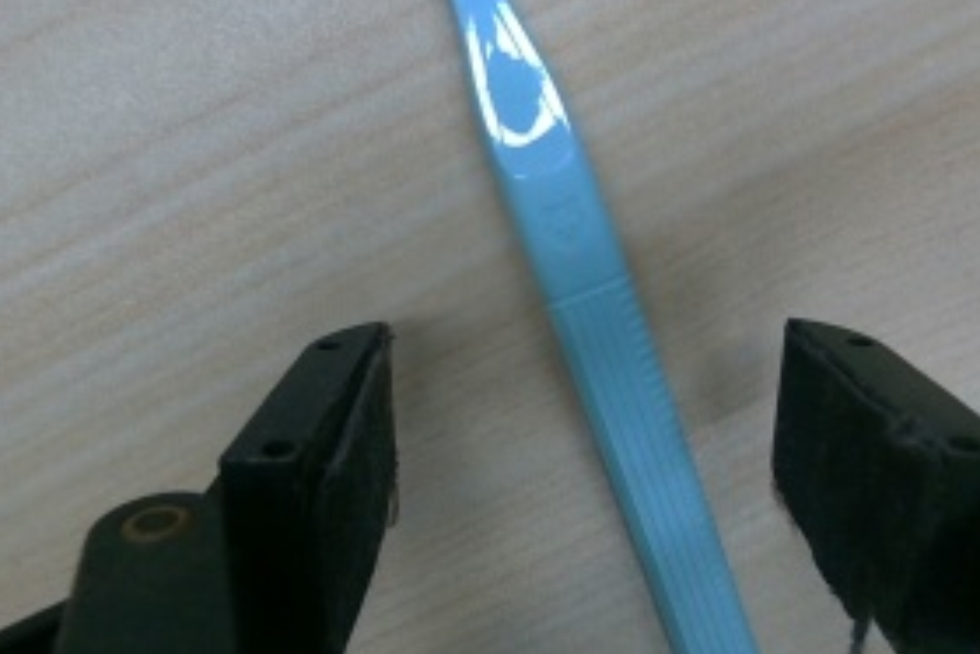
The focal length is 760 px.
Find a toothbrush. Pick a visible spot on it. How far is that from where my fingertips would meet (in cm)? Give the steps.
Where the fingertips would meet: at (593, 373), depth ≈ 11.4 cm
Toothbrush: at (551, 190), depth ≈ 10.8 cm
Forward = object depth - fingertip depth = 10.8 - 11.4 = -0.6 cm
Right of the fingertips ≈ -0.6 cm
Down from the fingertips ≈ -2.6 cm
Straight-line distance = √(forward² + right² + down²) = √((-0.6)² + (-0.6)² + (-2.6)²) = 2.7 cm
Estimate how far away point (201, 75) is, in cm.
10.2
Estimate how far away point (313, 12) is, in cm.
10.2
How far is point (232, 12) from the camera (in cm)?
10.1
